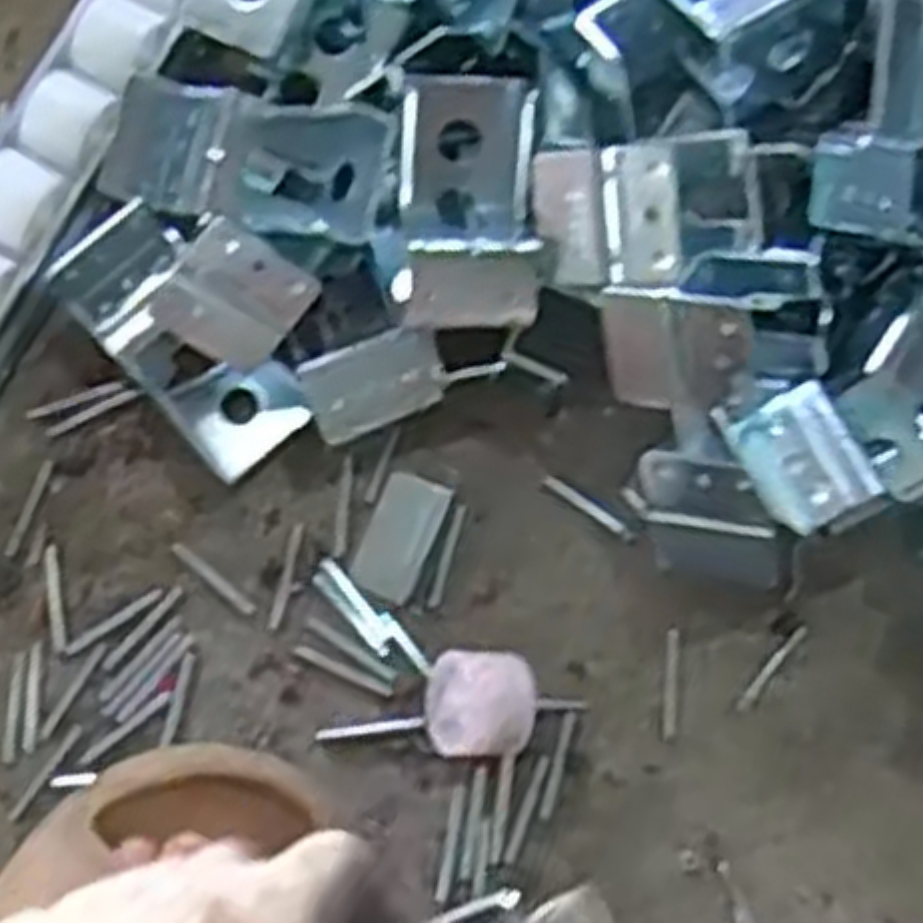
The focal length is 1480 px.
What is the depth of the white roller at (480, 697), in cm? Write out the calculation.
Edge pixels: (423, 703), (537, 703)
Physical span ~ 4.0 cm
Apparent span = 537 - 423 = 114 px
Depth = focal length * physical span / apparent span = 1480 * 4.0 / 114 = 51.9 cm
